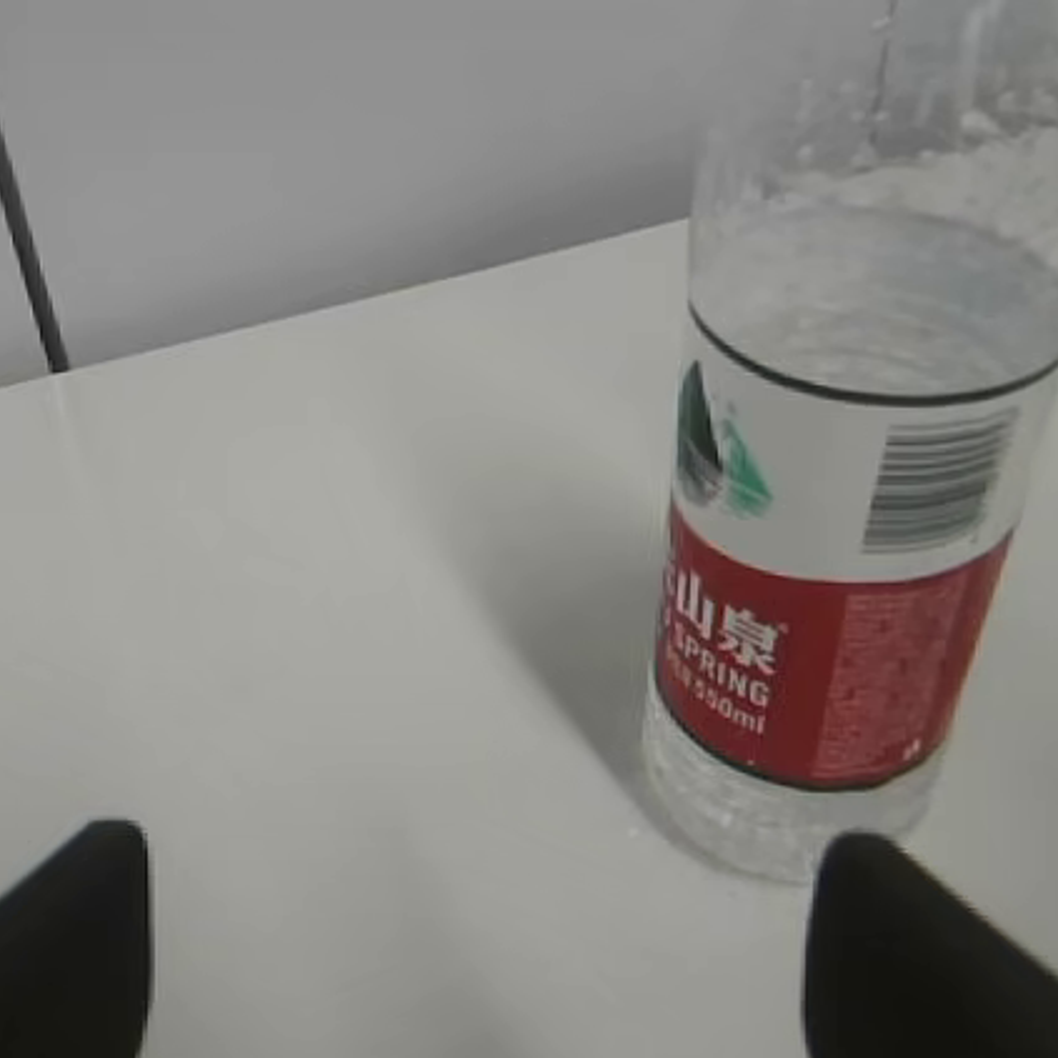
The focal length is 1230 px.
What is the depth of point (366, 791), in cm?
28.1
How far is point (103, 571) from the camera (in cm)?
34.8
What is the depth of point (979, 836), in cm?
26.3
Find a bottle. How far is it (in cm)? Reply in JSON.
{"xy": [914, 156], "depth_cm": 17.2}
